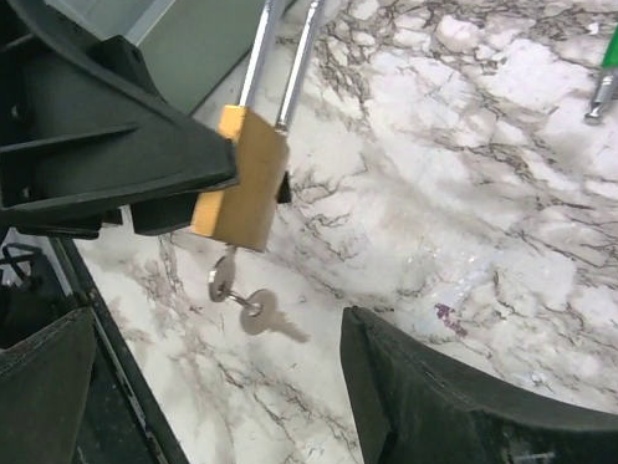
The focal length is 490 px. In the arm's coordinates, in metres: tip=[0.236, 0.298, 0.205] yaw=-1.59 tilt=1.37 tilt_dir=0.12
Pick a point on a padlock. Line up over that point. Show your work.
Padlock: pixel (233, 215)
Spot straight below the gripper: (410, 401)
Offset right in the picture ≈ 0.002 m
Offset up in the picture ≈ 0.038 m
Picture right, in the arm's axes = (cos(yaw), sin(yaw)) = (cos(-1.59), sin(-1.59)) = (-0.019, -1.000)
Picture up, in the arm's axes = (-sin(yaw), cos(yaw)) = (1.000, -0.019)
Move = offset right × picture right + offset up × picture up = 0.002 × (-0.019, -1.000) + 0.038 × (1.000, -0.019) = (0.038, -0.003) m
Target = tip + move = (0.236, 0.298) + (0.038, -0.003) = (0.274, 0.295) m
Length of the move = √(0.038² + (-0.003)²) = 0.038 m
Lined up to begin with (within 0.02 m)? 0.038 ≥ 0.02, so no
